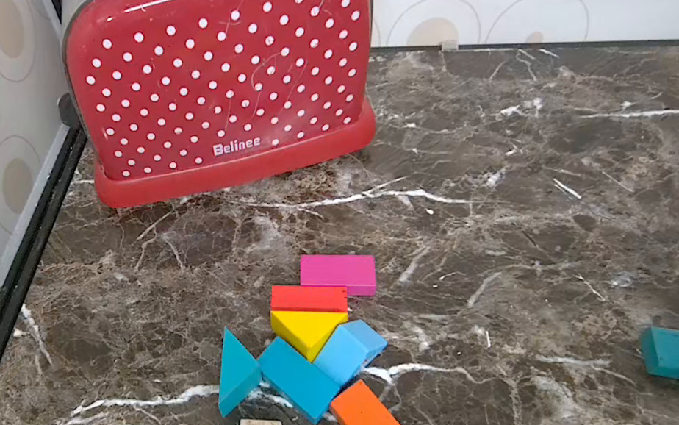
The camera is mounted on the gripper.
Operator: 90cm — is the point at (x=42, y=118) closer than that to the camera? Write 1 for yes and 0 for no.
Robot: 1
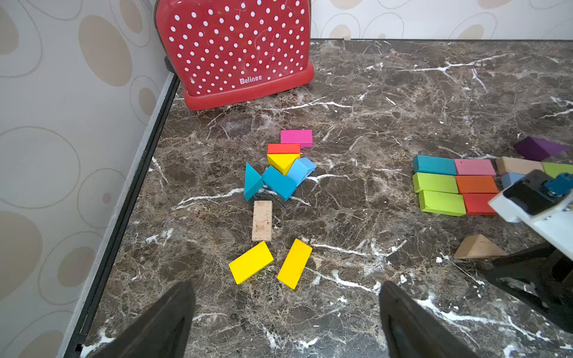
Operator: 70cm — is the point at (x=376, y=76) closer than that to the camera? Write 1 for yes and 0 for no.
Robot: 1
